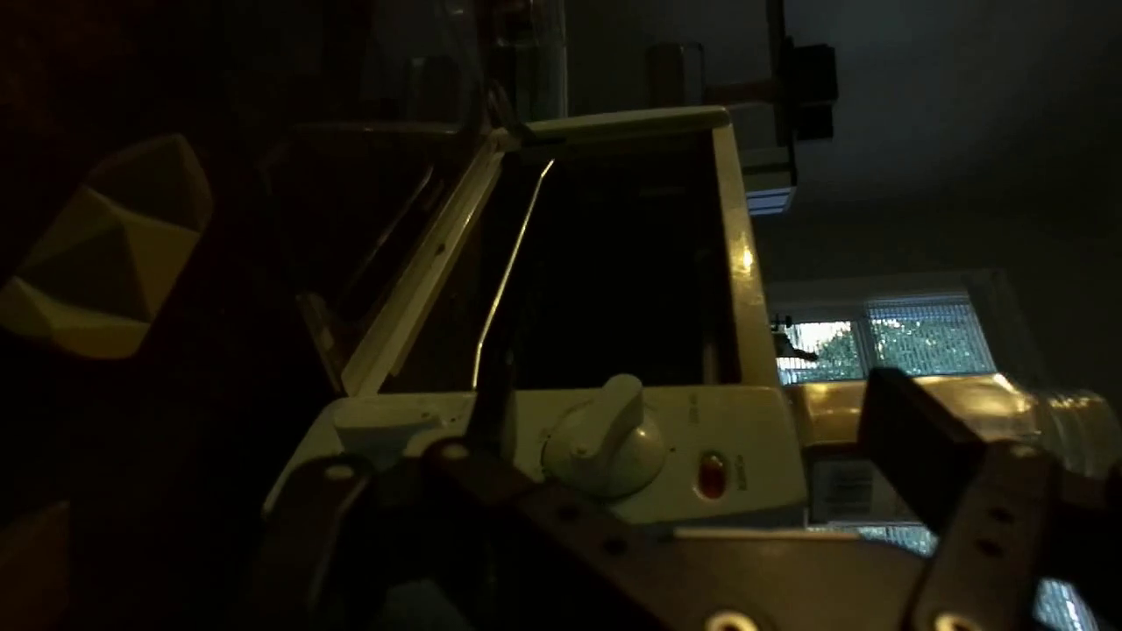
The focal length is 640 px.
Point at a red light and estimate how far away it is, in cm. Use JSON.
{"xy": [711, 471], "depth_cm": 20.2}
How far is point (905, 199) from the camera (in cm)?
261.9
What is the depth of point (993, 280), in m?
2.44
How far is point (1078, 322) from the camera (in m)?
2.30
